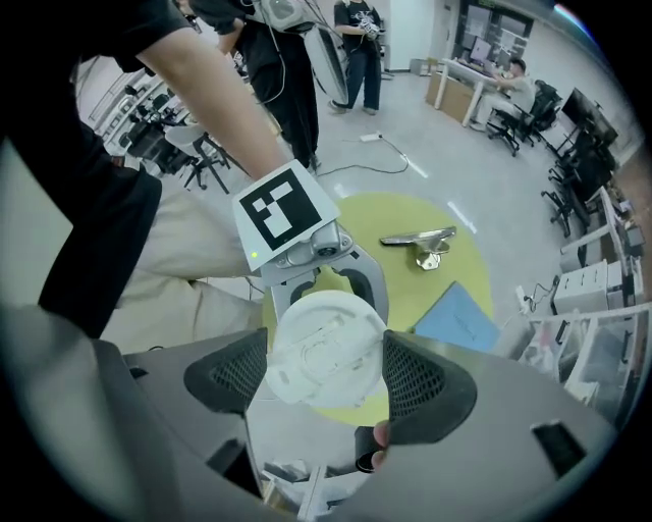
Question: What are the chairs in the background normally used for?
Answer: They are used for sitting on, usually while working at a desk.

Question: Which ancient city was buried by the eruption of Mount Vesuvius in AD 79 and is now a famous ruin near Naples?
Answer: Pompeii

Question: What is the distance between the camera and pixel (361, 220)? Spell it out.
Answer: Thirty-two centimetres

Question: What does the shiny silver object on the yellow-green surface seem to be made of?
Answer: It seems to be made of metal.

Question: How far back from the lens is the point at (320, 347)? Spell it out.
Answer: Nine centimetres

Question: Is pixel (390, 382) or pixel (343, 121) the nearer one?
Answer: Pixel (390, 382)

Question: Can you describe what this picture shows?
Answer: A wide-angle view from a gripper shows a round white object between its jaws above a round yellow-green surface, with a second device bearing a black-and-white marker opposite and people in a lab or office behind.

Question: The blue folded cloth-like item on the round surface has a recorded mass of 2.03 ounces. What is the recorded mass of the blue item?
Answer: 2.03 ounces

